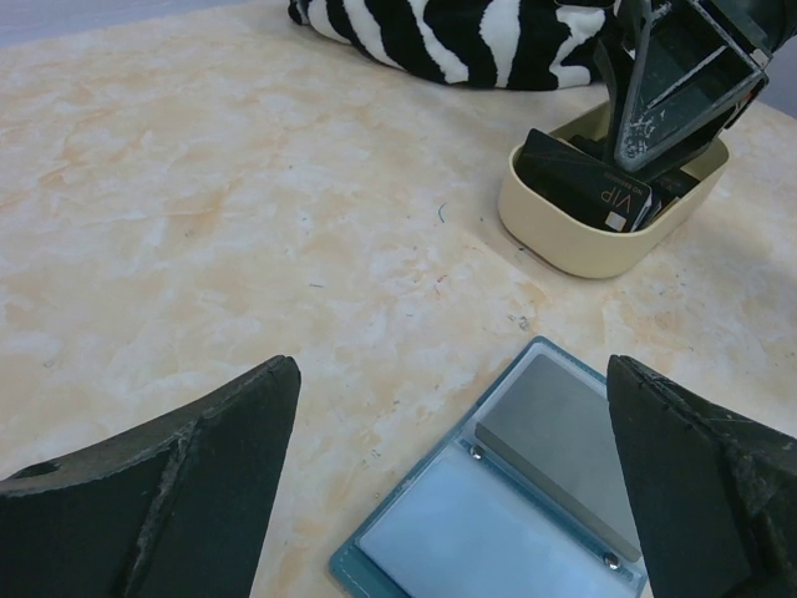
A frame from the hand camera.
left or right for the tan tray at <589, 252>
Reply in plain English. In the photo, the tan tray at <589, 252> is found to the right of the gripper.
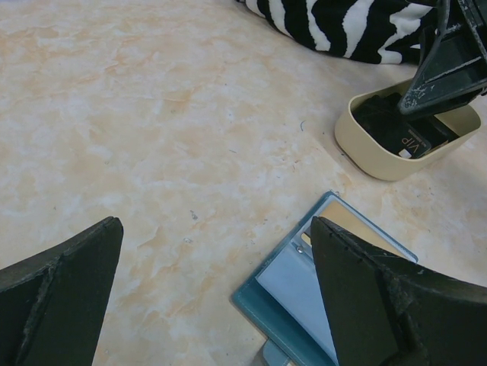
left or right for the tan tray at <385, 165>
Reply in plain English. In the photo, the tan tray at <385, 165> is found to the right of the gripper.
